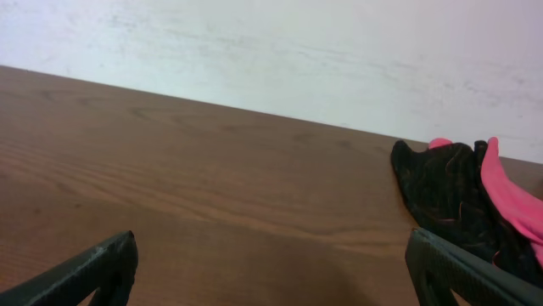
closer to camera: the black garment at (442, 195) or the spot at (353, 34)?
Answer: The black garment at (442, 195)
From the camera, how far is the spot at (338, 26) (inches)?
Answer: 20.0 inches
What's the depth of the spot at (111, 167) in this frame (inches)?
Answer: 15.0 inches
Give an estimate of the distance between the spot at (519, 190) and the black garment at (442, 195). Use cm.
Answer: 11.2 centimetres
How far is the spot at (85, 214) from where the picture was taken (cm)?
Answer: 30.6 centimetres
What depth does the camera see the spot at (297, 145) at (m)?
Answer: 0.514 metres
